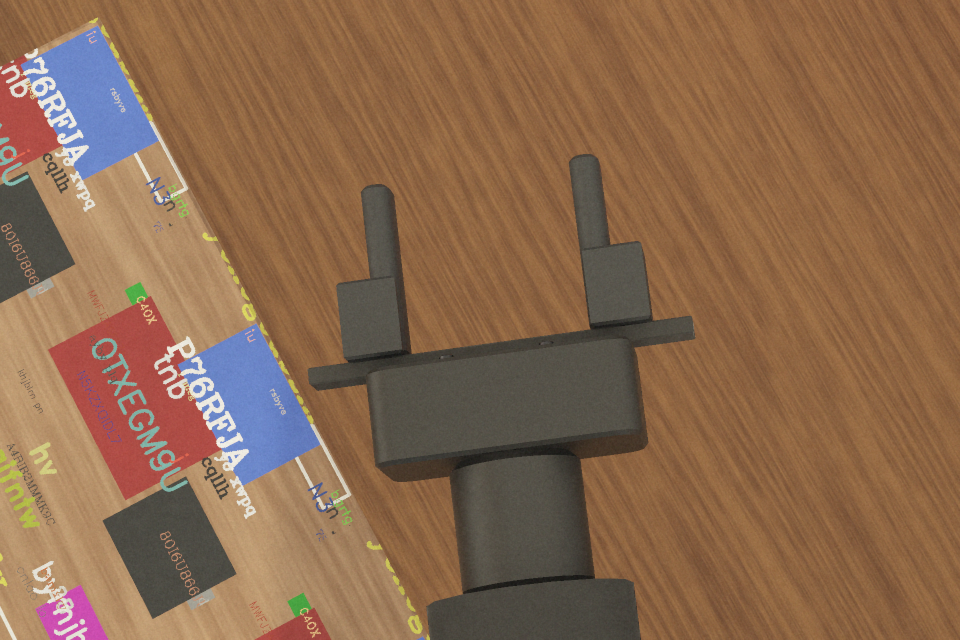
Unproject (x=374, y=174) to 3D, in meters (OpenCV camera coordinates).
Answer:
(-0.088, -0.121, 2.052)

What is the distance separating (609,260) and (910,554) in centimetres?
121.2

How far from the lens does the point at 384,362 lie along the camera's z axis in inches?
33.20

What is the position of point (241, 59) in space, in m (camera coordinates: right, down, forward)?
(-0.201, -0.219, 2.072)

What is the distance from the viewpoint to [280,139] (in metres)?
2.06

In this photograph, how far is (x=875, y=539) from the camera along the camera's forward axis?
1.99 m

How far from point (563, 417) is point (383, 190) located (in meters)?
0.10

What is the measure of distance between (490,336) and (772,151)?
283 millimetres

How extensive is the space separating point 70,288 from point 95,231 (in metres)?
0.03

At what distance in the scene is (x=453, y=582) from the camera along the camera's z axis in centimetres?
198.6

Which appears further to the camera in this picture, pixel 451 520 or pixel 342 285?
pixel 451 520

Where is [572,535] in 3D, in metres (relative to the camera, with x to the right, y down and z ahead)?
(0.031, 0.071, 0.817)

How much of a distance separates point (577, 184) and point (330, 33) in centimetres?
125.7

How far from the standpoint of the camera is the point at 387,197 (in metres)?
0.85

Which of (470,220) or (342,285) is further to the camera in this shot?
(470,220)

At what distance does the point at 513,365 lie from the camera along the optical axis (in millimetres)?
821

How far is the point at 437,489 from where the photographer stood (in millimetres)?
2001

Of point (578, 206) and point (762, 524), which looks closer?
point (578, 206)

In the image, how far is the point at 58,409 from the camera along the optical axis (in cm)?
110.9

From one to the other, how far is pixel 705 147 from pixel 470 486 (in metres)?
1.27

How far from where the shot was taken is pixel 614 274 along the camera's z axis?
83.4 centimetres
